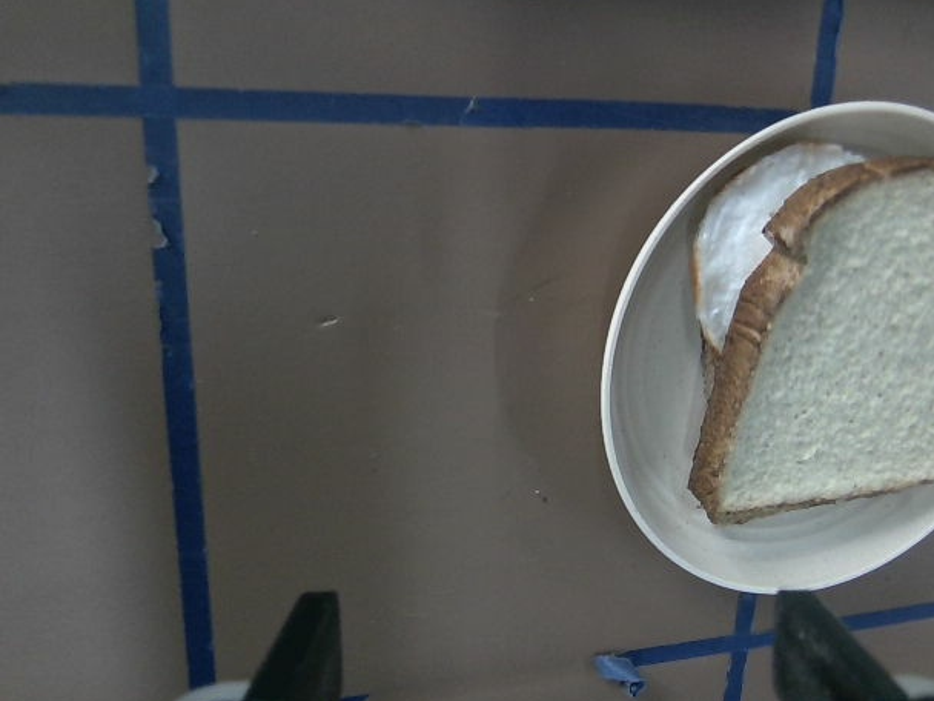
Operator: What is the lateral distance, with direction, from the gripper tips to the bread at pixel (851, 343) (centimetres)?
Robot: right 11.5
Operator: Which way is the plate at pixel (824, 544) from the gripper, left or right?
Robot: right
Operator: What's the camera's distance to the plate (centimetres)? Number only.
Robot: 31.7
